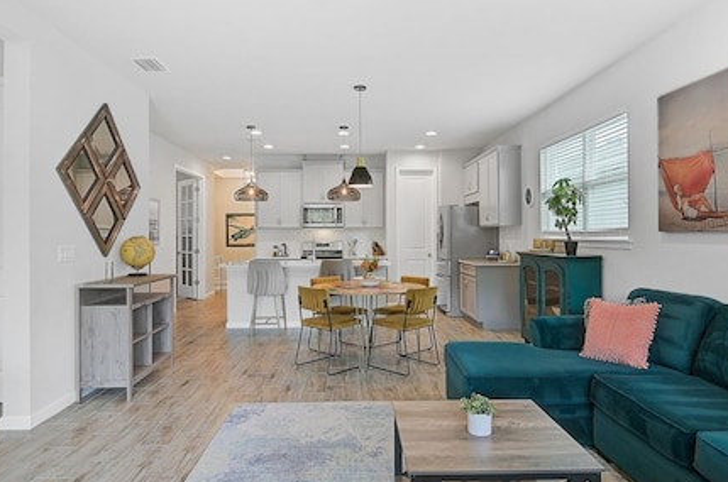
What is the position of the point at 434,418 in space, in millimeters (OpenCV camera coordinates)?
(324, 817, 2154)

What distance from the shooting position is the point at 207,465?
8.54 feet

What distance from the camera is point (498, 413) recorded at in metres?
2.22

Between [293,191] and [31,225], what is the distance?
568cm

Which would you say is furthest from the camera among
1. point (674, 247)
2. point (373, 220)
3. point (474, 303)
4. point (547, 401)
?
point (373, 220)

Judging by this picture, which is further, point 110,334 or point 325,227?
point 325,227

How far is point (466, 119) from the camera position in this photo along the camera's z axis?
617cm

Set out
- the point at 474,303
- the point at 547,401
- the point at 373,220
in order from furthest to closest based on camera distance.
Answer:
1. the point at 373,220
2. the point at 474,303
3. the point at 547,401

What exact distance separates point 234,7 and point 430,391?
3.24m

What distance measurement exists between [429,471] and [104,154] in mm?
3810

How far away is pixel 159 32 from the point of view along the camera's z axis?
3409 mm

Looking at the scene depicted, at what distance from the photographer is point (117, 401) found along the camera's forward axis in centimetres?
366

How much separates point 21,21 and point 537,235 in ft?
18.1

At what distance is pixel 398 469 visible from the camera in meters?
2.45

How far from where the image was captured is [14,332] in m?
3.14

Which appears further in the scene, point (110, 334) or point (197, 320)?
point (197, 320)

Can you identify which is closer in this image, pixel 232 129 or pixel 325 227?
pixel 232 129

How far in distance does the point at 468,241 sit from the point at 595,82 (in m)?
3.47

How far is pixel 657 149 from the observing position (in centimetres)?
354

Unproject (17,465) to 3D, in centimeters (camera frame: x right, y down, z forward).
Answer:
(-197, 128, 264)

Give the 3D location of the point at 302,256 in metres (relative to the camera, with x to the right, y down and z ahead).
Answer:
(-1.18, 0.28, 8.82)

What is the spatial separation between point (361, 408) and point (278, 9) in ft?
9.45

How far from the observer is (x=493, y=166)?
21.8 ft
